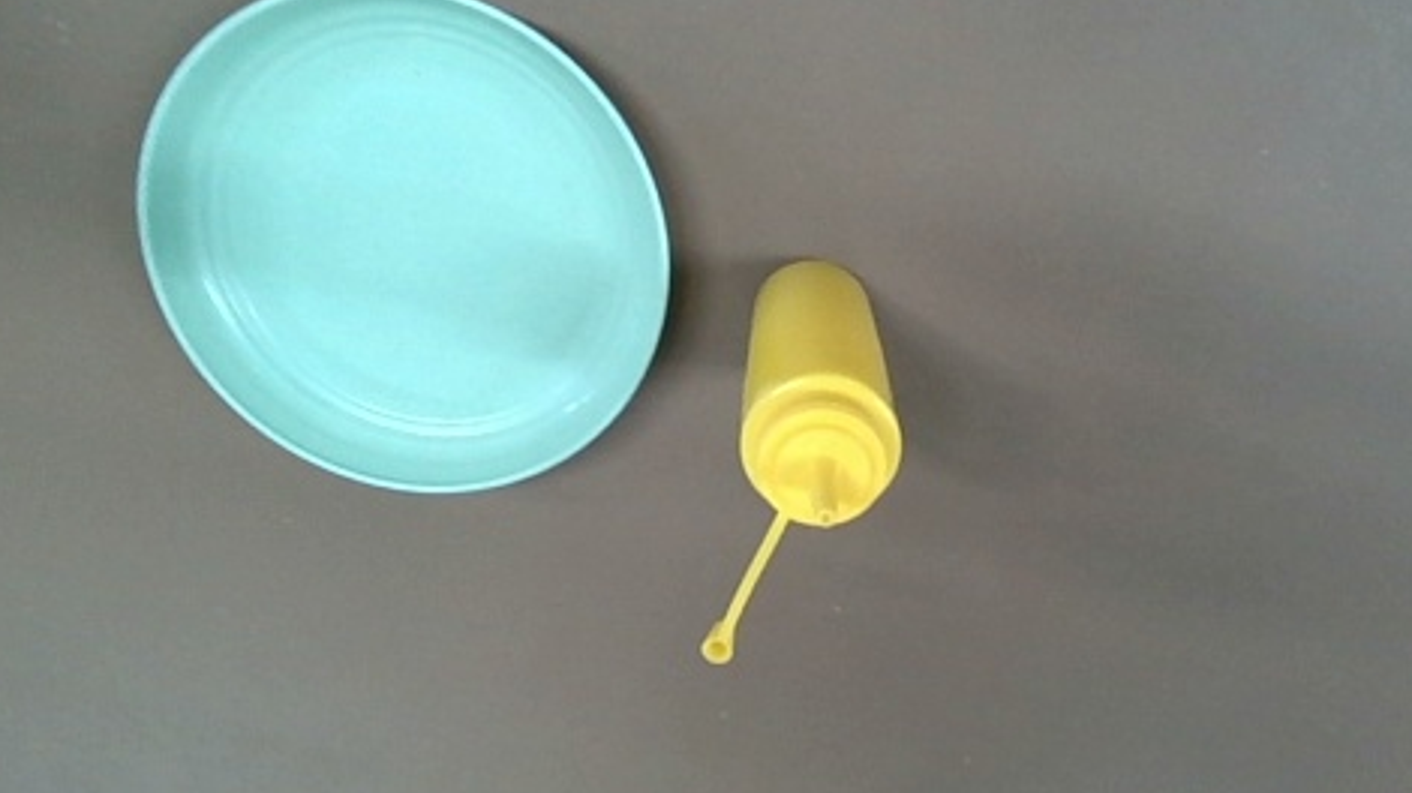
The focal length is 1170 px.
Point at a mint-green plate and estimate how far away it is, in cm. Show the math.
Position in the image: (404, 235)
Edge pixels: (157, 111), (651, 358)
Size in pixels = sqrt((651 - 157)^2 + (358 - 111)^2) = 552 px
Real size ≈ 20.0 cm
Distance from the camera = focal length * real size / size in pixels = 1170 * 20.0 / 552 = 42.4 cm
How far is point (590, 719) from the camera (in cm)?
56.0
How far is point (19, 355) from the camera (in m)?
0.485
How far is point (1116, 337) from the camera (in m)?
0.478
